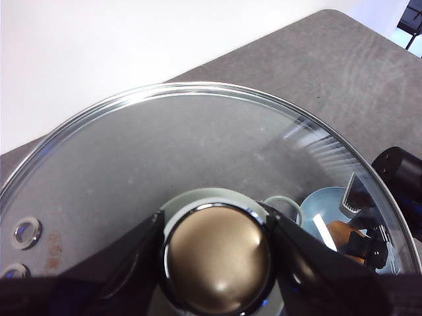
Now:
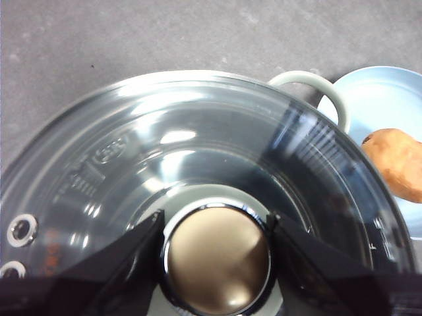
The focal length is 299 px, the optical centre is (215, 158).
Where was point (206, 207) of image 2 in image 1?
moved
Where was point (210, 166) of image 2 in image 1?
hidden
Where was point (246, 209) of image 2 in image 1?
moved
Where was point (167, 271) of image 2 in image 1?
moved
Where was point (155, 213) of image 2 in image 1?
on the gripper
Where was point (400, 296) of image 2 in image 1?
on the gripper
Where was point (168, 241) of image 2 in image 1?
moved
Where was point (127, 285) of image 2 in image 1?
on the gripper
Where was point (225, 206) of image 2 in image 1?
moved
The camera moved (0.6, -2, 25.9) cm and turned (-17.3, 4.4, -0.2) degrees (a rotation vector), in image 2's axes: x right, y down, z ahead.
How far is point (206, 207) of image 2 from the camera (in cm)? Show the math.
Same point in image 1: it moved, so can't triangulate
Depth: about 10.9 cm
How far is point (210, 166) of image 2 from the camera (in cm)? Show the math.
Same point in image 1: hidden, so can't triangulate
Depth: about 20.9 cm
